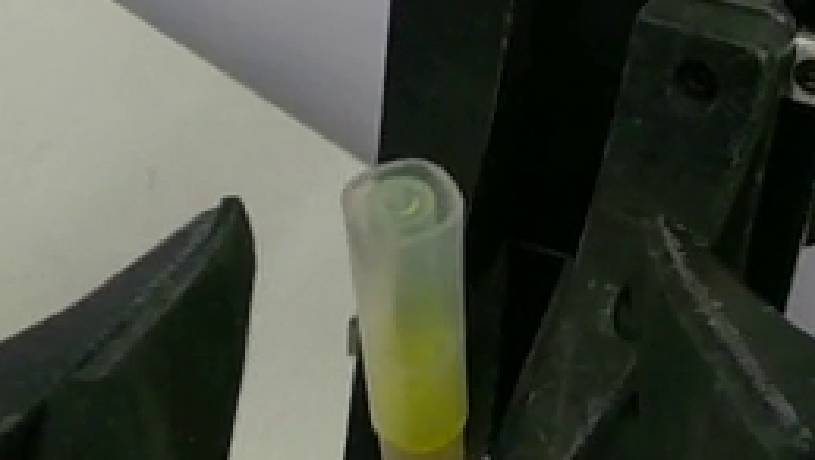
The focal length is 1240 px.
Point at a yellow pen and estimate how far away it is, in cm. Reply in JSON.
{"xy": [404, 206], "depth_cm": 13.5}
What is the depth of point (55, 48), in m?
0.789
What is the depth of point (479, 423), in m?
0.203
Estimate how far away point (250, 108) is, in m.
0.833
